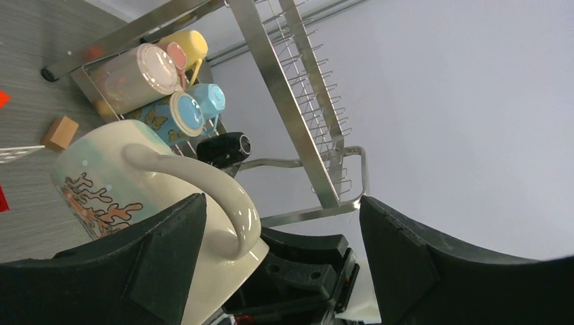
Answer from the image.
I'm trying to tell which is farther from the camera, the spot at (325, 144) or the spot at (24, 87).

spot at (325, 144)

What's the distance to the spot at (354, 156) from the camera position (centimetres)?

69.4

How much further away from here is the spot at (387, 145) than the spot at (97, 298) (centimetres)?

71.7

